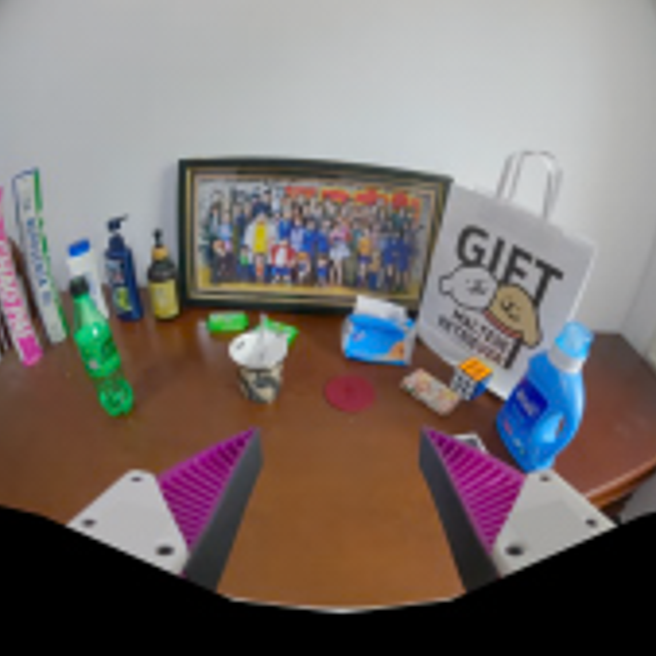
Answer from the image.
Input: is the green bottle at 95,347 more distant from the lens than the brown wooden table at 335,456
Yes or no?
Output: No.
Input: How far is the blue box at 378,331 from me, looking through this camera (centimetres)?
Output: Looks like 66.8 centimetres.
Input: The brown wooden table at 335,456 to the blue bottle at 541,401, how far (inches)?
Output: About 12.8 inches.
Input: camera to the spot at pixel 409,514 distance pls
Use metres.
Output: The depth is 0.410 metres.
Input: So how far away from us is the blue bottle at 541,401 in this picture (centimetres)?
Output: Roughly 43.1 centimetres.
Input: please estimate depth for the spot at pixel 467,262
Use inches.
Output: About 23.5 inches from the camera.
